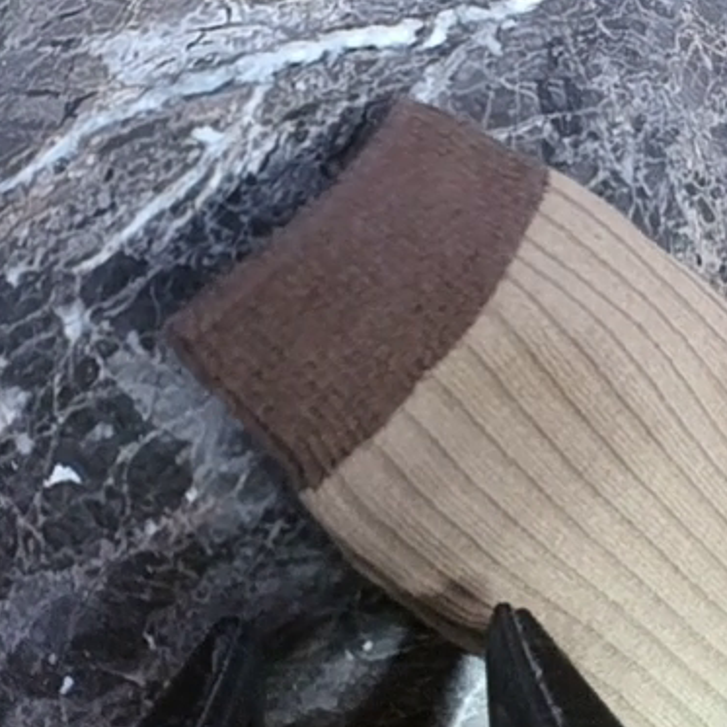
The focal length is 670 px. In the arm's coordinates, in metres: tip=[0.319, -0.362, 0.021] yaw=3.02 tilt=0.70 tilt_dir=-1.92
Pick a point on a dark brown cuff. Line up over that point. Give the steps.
Dark brown cuff: at (326, 326)
Where the gripper would land: (362, 623)
Error right in the picture ≈ -0.007 m
Error up in the picture ≈ 0.048 m
Picture right, in the arm's axes = (cos(yaw), sin(yaw)) = (cos(3.02), sin(3.02)) = (-0.993, 0.121)
Picture up, in the arm's axes = (-sin(yaw), cos(yaw)) = (-0.121, -0.993)
Move = error right · picture right + error up · picture up = -0.007 · (-0.993, 0.121) + 0.048 · (-0.121, -0.993) = (0.001, -0.049) m
New position = tip + move = (0.319, -0.362) + (0.001, -0.049) = (0.320, -0.411) m
Length of the move = √(0.001² + (-0.049)²) = 0.049 m
Already lined up (within 0.02 m)? 0.049 ≥ 0.02, so no
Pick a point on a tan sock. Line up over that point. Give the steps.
Tan sock: at (517, 408)
Where the gripper would land: (362, 623)
Error right in the picture ≈ 0.023 m
Error up in the picture ≈ 0.035 m
Picture right, in the arm's axes = (cos(yaw), sin(yaw)) = (cos(3.02), sin(3.02)) = (-0.993, 0.121)
Picture up, in the arm's axes = (-sin(yaw), cos(yaw)) = (-0.121, -0.993)
Move = error right · picture right + error up · picture up = 0.023 · (-0.993, 0.121) + 0.035 · (-0.121, -0.993) = (-0.027, -0.032) m
New position = tip + move = (0.319, -0.362) + (-0.027, -0.032) = (0.292, -0.394) m
Length of the move = √((-0.027)² + (-0.032)²) = 0.042 m
Already lined up (within 0.02 m)? 0.042 ≥ 0.02, so no
